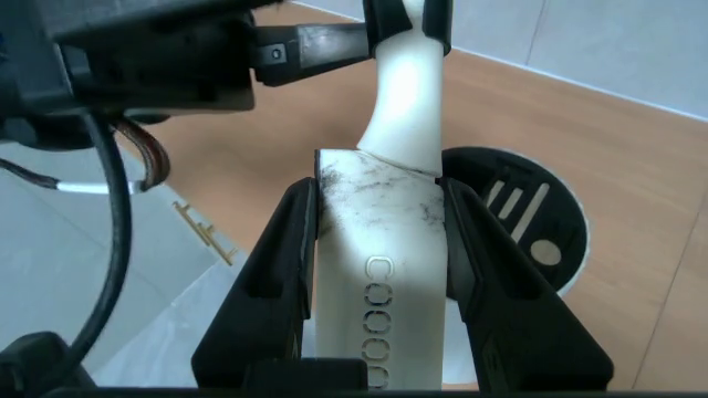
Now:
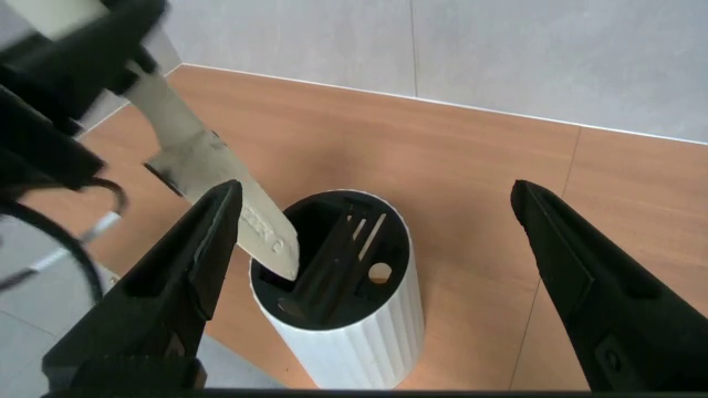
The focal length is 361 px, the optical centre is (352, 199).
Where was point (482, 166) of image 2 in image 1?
[600, 153]
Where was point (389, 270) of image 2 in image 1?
[554, 250]
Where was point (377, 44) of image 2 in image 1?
out of view
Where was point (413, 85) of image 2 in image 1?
[530, 50]
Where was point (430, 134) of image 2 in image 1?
[539, 108]
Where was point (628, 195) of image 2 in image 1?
out of view
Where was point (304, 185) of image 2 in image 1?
hidden
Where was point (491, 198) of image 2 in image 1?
[610, 191]
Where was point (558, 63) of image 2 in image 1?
out of view
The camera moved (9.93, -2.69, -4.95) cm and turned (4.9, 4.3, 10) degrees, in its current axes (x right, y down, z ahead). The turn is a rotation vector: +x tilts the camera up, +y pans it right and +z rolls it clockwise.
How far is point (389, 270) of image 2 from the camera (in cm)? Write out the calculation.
Same point in image 1: (554, 250)
Lens distortion: small
With the camera's turn undone = (554, 250) rotated by (-4.9, -4.3, -10) degrees = (530, 246)
Parallax in x = 530 − 389 = 141 px
Pixels from centre = 530 − 352 = 178 px
Depth = (focal length × move right − pixels from centre × move ahead) ÷ parallax = (361 × 9.93 − 178 × (-4.95)) ÷ 141 = (3584.73 − (-881.1)) ÷ 141 = 4465.83 ÷ 141 = 31.7 cm
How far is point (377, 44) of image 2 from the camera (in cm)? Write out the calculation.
Same point in image 1: out of view, so can't triangulate
Estimated depth ≈ 70.3 cm
